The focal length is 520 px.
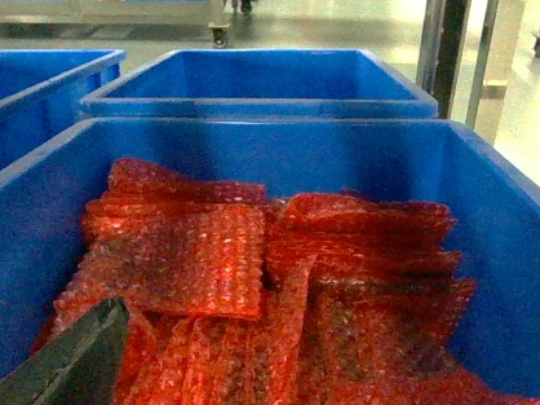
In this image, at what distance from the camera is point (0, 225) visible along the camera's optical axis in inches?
12.62

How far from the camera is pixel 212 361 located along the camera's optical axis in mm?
296

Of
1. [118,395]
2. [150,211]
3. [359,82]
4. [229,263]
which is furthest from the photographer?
[359,82]

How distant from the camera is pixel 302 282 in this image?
344mm

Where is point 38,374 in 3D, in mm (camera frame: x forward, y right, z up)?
(77, -34, -25)

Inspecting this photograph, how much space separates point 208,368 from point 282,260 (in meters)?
0.11

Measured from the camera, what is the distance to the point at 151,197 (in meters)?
0.44

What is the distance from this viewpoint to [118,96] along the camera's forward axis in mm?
582

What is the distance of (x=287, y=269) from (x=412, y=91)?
293 millimetres

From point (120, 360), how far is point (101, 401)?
0.01 metres

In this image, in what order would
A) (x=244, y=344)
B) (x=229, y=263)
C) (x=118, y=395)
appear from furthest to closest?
(x=229, y=263) → (x=244, y=344) → (x=118, y=395)

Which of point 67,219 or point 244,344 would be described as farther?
point 67,219

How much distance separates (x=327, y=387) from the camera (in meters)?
0.28

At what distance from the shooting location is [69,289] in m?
0.36

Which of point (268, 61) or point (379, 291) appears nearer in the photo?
point (379, 291)

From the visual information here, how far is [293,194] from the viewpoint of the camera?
500mm

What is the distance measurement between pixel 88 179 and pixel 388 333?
10.81 inches

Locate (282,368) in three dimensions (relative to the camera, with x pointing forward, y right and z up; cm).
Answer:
(27.8, 0.7, -8.8)

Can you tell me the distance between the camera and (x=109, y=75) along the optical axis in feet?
2.79

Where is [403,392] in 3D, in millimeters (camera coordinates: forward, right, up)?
(249, 64, -91)

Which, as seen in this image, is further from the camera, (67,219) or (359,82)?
(359,82)

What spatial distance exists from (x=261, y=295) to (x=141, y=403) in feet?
0.39

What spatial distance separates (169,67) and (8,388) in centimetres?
78.5
